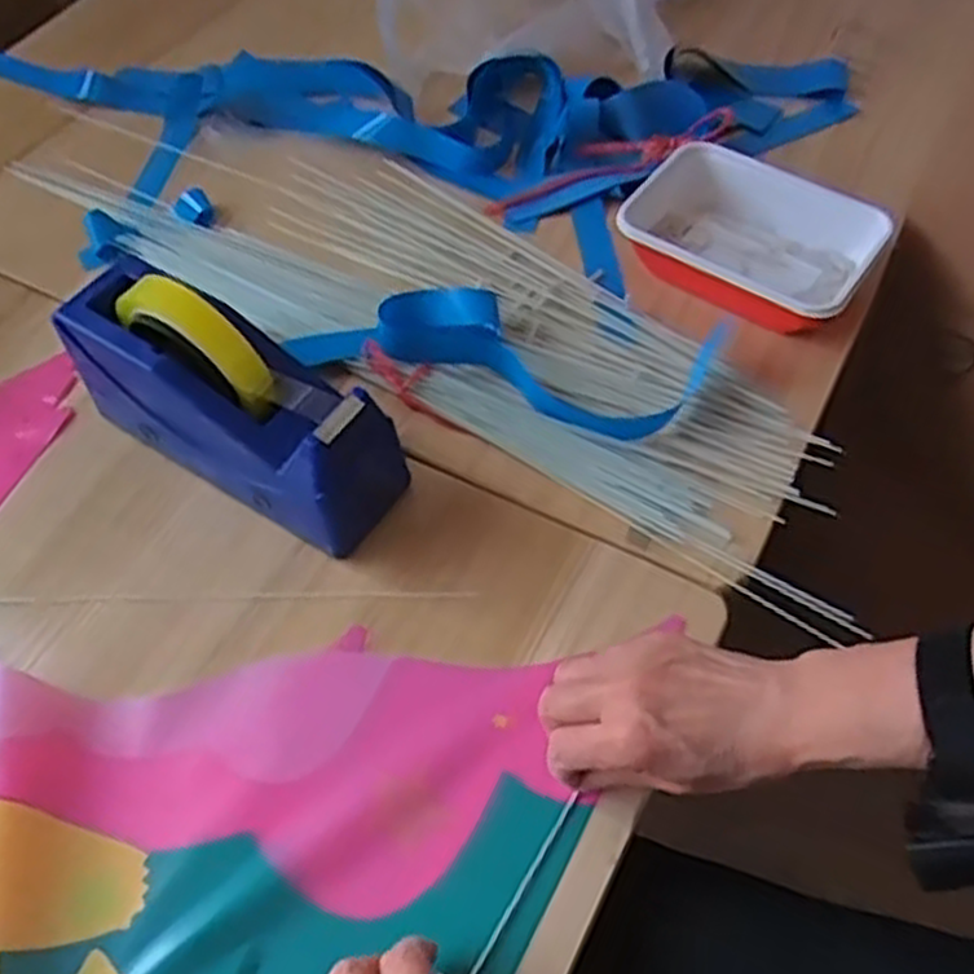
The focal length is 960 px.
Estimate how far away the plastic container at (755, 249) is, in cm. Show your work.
Edges: (628, 197), (860, 287)
Real size ≈ 17.5 cm
Apparent size = sqrt((860 - 628)^2 + (287 - 197)^2) = 249 px
Distance from the camera = focal length * real size / apparent size = 960 * 17.5 / 249 = 67.5 cm
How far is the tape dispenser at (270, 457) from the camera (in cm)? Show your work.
Edges: (64, 301), (395, 503)
Real size ≈ 22.5 cm
Apparent size = sqrt((395 - 64)^2 + (503 - 301)^2) = 388 px
Distance from the camera = focal length * real size / apparent size = 960 * 22.5 / 388 = 55.7 cm
